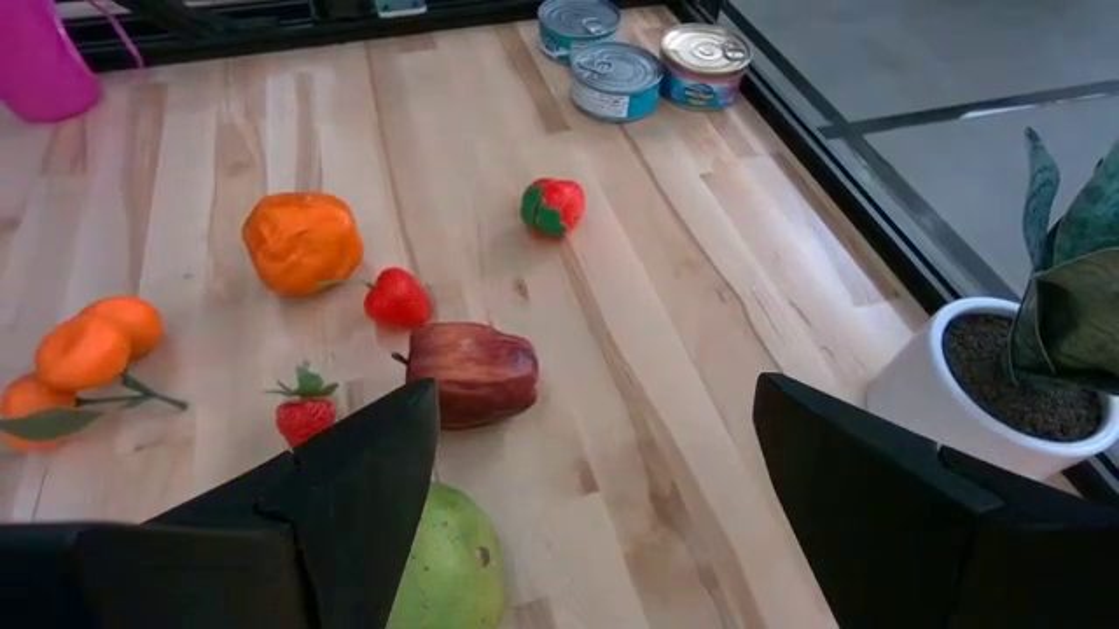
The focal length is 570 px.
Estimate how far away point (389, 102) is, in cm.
53.6
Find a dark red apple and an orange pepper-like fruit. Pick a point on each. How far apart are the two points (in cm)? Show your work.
Dark red apple: pixel (479, 364), depth ≈ 30.9 cm
Orange pepper-like fruit: pixel (301, 236), depth ≈ 35.8 cm
Difference in the image plane ≈ 14.1 cm
Depth difference = 35.8 - 30.9 = 4.9 cm
Straight-line distance = sqrt(difference in the image plane^2 + depth difference^2) = sqrt(14.1^2 + 4.9^2) = 14.9 cm
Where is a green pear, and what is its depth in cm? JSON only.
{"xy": [451, 584], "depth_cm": 23.3}
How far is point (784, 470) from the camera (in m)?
0.10
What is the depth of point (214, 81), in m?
0.55
